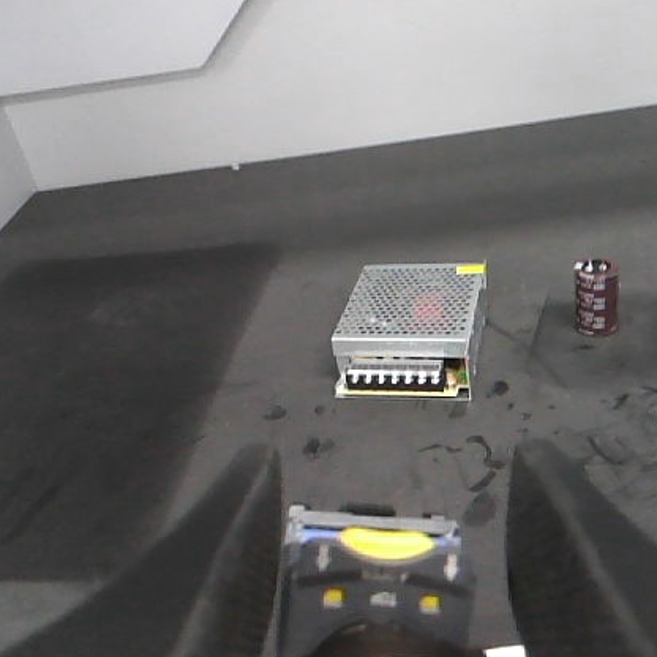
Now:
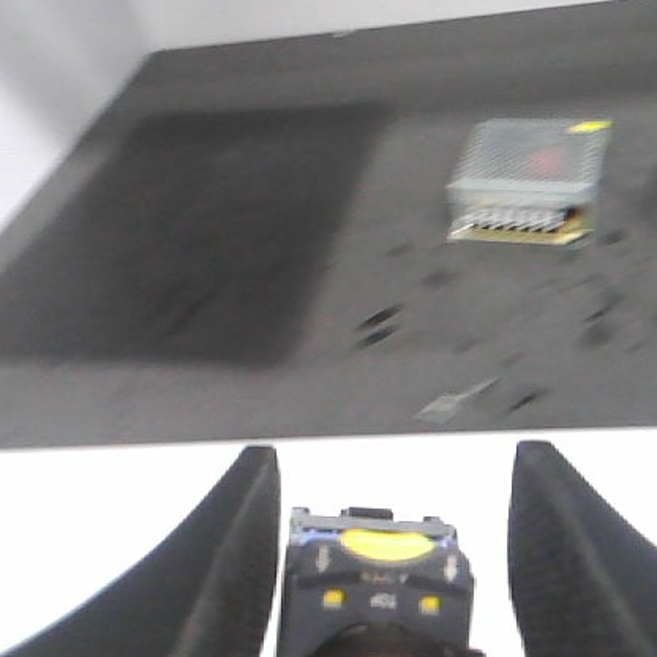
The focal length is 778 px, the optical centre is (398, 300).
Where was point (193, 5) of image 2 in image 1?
[75, 145]
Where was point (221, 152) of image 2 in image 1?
[94, 304]
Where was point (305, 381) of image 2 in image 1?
hidden
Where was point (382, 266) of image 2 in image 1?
[257, 434]
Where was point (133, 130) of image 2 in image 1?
[1, 282]
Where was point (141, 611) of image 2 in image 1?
on the gripper
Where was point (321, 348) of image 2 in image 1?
hidden
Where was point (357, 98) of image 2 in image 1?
[243, 238]
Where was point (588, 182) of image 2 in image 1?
[467, 333]
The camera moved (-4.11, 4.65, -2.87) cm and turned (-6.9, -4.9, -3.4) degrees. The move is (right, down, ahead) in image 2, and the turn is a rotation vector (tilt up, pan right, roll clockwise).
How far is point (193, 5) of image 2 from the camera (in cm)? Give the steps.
Match in image 1: (75, 145)
Lens distortion: small
With the camera's turn undone = (75, 145) rotated by (6.9, 4.9, 3.4) degrees = (154, 34)
Shift in x = 154 − 193 = -39 px
Pixels from centre = 154 − 398 = -244 px
Depth = (focal length × move right − pixels from centre × move ahead) ÷ shift = (778 × (-4.11) − (-244) × (-2.87)) ÷ (-39) = (-3197.58 − 700.28) ÷ (-39) = -3897.86 ÷ (-39) = 99.9 cm
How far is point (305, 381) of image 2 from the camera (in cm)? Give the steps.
Match in image 1: hidden, so can't triangulate
Depth ≈ 47.6 cm
